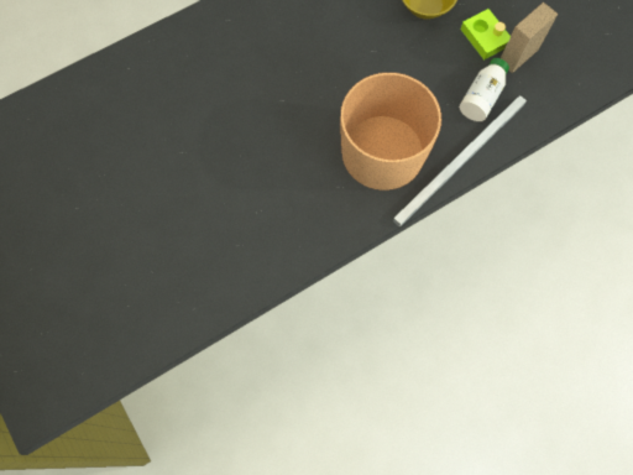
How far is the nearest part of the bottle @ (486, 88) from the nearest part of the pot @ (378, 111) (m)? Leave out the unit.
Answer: 0.072
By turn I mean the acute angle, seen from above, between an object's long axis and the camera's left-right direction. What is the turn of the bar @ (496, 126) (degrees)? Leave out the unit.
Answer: 45
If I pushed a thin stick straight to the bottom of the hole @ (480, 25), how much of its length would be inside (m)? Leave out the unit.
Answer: 0.015
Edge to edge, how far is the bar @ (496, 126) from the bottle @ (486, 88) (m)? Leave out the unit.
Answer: 0.012
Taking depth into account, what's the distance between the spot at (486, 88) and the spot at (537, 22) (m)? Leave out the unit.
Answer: 0.116
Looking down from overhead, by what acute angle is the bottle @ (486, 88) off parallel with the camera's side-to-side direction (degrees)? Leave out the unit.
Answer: 59
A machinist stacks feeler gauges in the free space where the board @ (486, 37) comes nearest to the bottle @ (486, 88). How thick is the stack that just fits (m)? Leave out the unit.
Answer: 0.016
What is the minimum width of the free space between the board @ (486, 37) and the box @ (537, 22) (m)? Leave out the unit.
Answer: 0.008
